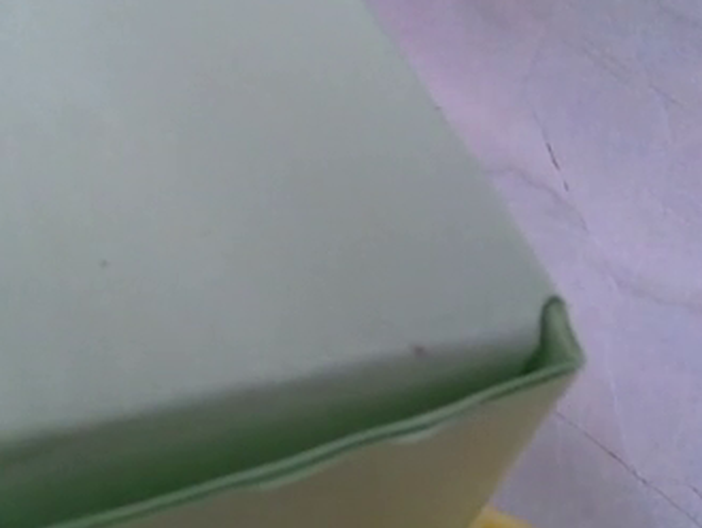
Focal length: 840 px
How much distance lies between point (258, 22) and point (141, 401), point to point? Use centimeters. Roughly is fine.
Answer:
4 centimeters
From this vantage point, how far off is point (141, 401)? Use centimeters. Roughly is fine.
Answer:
5 centimeters
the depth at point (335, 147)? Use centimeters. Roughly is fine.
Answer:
6 centimeters
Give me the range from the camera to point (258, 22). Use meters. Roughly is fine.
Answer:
0.07 meters
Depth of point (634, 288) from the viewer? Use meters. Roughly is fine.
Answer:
0.21 meters
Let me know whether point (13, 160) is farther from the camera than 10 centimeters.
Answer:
No
